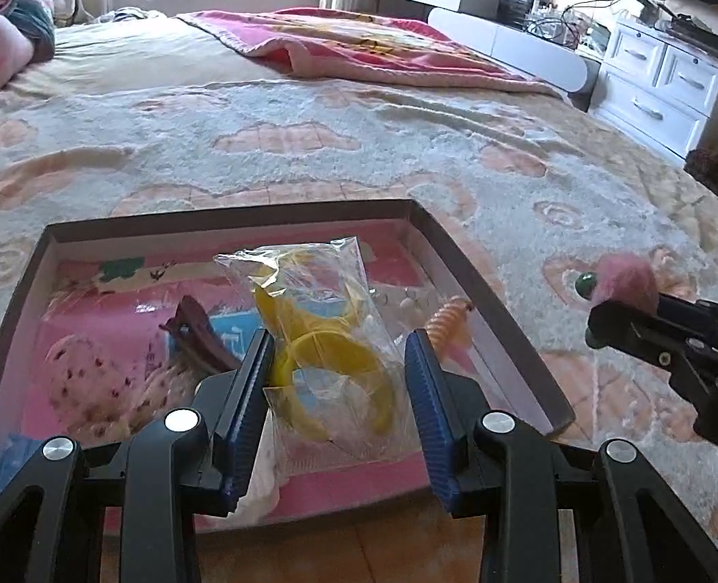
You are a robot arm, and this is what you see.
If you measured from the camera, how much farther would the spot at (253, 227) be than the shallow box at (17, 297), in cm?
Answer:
The gap is 11.5 cm.
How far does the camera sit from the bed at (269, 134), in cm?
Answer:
48.5 cm, roughly.
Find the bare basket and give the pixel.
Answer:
I'd need a view that shows the bare basket, and this one doesn't.
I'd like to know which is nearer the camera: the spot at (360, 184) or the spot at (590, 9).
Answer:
Looks like the spot at (360, 184).
